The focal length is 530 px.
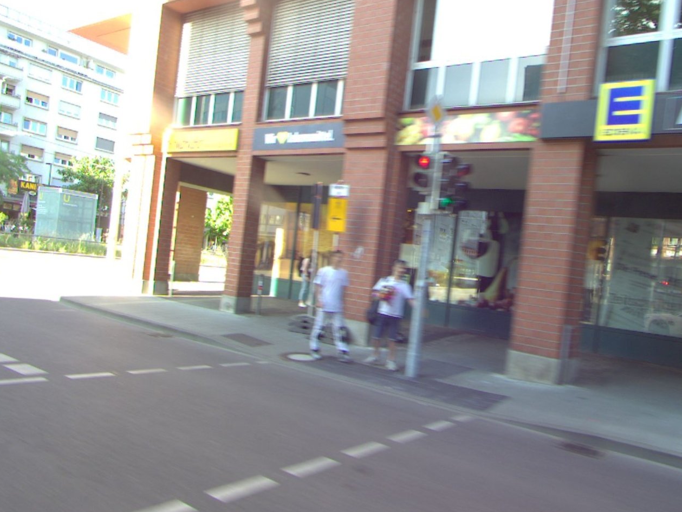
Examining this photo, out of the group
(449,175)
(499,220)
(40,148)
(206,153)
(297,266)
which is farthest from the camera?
(40,148)

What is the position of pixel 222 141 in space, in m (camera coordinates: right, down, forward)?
(-2.86, -2.67, 13.51)

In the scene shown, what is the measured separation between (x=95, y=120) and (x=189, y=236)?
5289 centimetres

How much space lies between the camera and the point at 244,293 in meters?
13.1

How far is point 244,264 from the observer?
13.0 metres

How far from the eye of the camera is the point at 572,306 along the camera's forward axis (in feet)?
26.5

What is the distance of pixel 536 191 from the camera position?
8.36 meters

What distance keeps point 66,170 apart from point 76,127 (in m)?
13.3

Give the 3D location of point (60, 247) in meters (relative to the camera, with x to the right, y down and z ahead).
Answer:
(-16.51, -0.47, 33.60)

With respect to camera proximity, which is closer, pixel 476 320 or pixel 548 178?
pixel 548 178

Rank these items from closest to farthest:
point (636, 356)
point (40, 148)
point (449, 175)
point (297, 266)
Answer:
point (449, 175) → point (636, 356) → point (297, 266) → point (40, 148)

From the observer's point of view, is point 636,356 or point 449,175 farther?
point 636,356

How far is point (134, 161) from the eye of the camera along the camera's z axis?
50.9 ft

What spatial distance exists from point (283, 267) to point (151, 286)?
162 inches

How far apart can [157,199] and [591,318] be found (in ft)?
37.6

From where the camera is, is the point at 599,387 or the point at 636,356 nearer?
the point at 599,387

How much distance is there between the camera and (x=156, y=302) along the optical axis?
1374 cm

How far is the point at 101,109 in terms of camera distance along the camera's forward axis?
66.7 metres

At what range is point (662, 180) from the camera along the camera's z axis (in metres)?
9.58

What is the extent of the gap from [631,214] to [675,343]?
2791 mm

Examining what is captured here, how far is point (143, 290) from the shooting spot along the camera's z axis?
49.1ft

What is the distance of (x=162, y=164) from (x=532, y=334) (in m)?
11.0

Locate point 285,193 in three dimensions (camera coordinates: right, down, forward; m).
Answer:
(-1.77, -1.95, 17.74)
